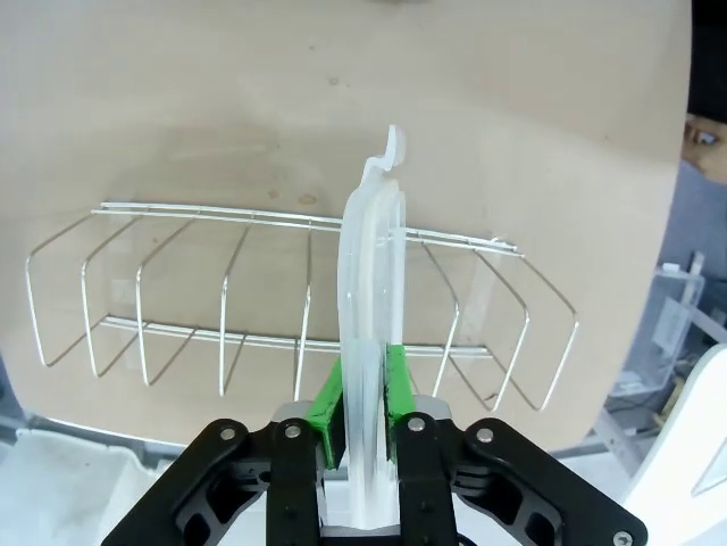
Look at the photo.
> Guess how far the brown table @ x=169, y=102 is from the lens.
23 centimetres
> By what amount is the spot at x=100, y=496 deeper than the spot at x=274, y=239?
83 centimetres
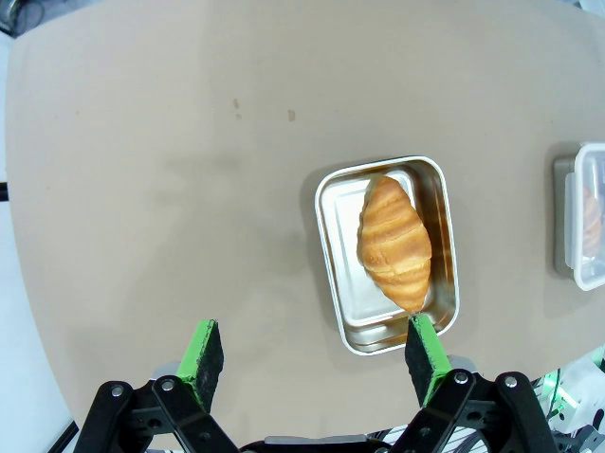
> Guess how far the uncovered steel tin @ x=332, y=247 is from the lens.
36 centimetres
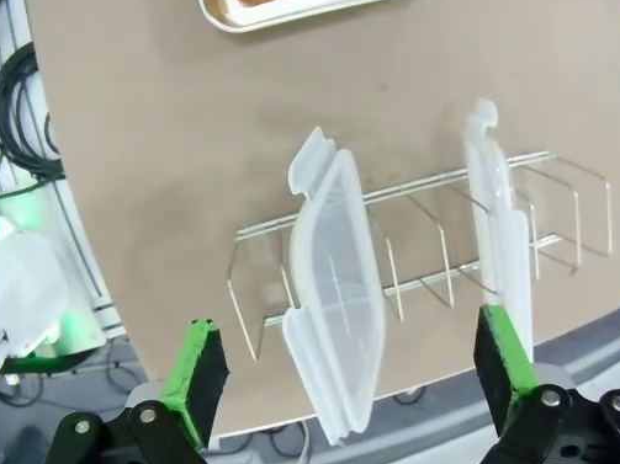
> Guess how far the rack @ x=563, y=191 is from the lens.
40 centimetres
